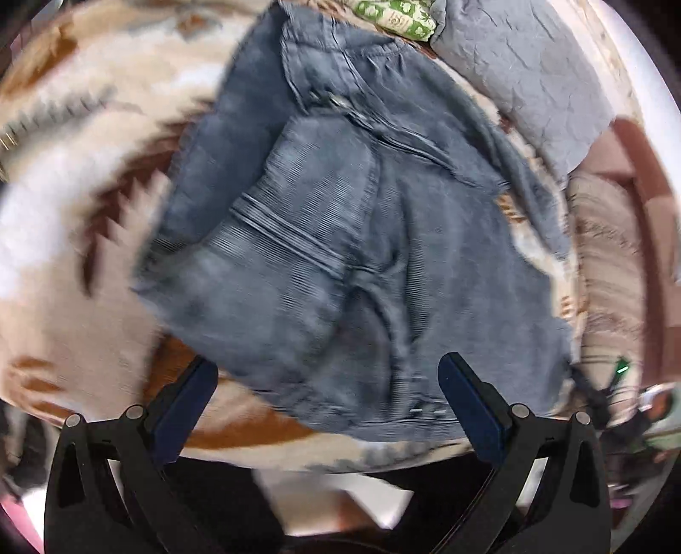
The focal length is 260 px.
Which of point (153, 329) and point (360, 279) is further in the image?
point (360, 279)

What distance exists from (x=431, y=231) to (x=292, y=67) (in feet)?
0.567

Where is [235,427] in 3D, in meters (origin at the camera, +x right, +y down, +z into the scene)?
(-0.050, 0.080, 0.121)

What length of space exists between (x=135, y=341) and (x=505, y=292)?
29.6cm

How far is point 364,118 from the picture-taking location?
17.1 centimetres

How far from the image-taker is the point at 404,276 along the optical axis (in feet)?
0.520

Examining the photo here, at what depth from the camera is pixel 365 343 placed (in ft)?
0.450

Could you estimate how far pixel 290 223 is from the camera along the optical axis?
0.429 ft

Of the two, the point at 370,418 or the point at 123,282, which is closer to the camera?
the point at 123,282

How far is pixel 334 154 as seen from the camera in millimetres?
150

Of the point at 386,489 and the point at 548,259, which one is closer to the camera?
the point at 548,259

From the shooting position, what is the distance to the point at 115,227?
0.103 m

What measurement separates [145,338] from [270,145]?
5.18 inches

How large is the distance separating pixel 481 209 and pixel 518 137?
16.67 inches

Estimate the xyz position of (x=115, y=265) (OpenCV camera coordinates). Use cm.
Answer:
(-10.8, -0.8, 10.1)

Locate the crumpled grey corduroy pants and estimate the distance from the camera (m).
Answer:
(341, 239), 0.142 m

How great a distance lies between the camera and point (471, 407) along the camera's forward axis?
0.247 ft

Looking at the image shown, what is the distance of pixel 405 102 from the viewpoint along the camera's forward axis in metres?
0.206
